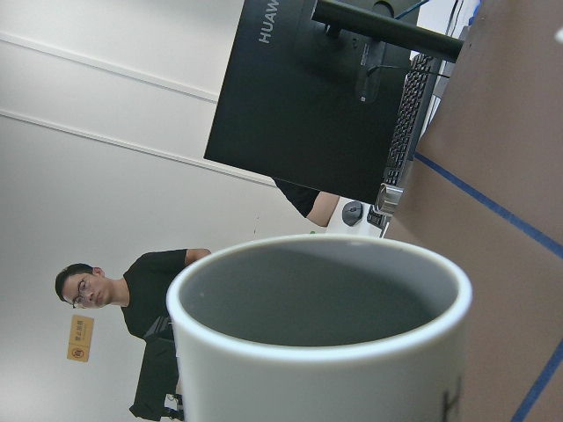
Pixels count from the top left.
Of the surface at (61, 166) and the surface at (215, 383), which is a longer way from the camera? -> the surface at (61, 166)
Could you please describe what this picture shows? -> The tilted photograph shows a white cup in the foreground on a brown surface, with the back of a black monitor, a keyboard, and a person in dark clothing against a pale wall behind it.
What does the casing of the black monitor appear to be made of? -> It appears to be plastic.
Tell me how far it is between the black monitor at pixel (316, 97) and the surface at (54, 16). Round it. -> 227 cm
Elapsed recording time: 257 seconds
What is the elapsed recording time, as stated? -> The elapsed recording time is 257 seconds.
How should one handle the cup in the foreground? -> It should be grasped firmly around its sides and kept upright in case it contains liquid.
